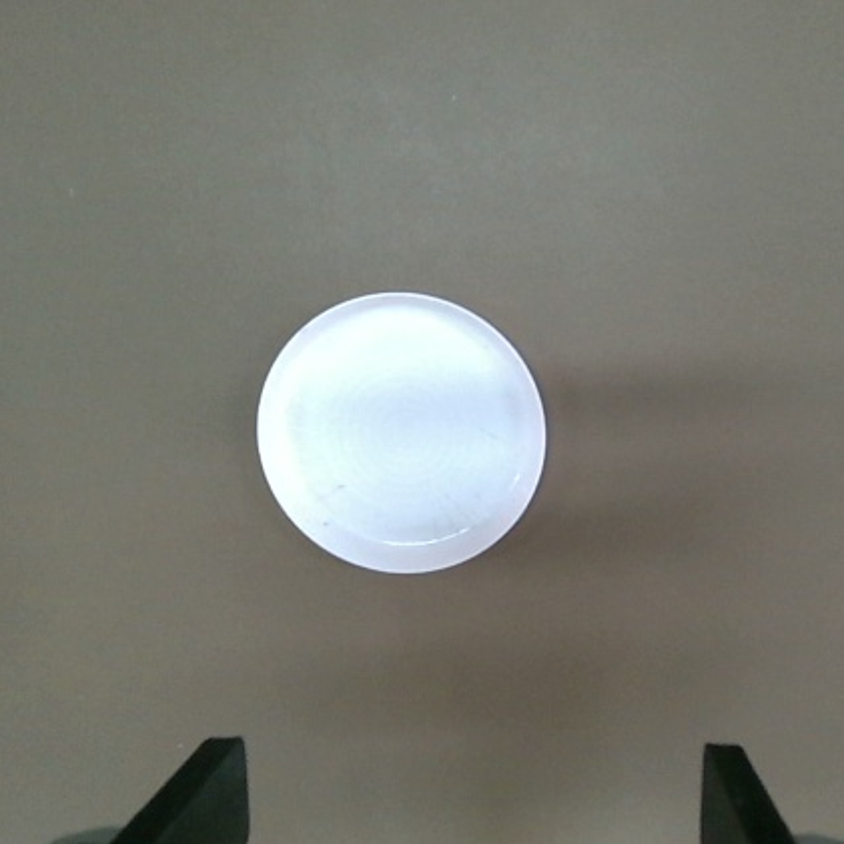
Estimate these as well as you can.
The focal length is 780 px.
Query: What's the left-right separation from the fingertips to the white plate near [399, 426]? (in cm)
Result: Left by 7.3 centimeters.
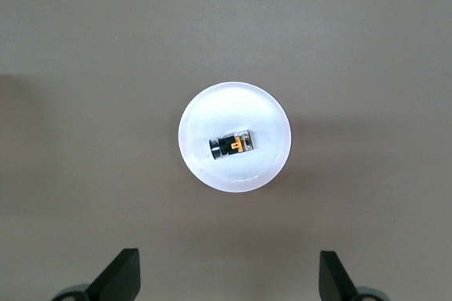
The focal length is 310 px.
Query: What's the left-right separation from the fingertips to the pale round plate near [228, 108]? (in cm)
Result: Left by 2.5 centimeters.
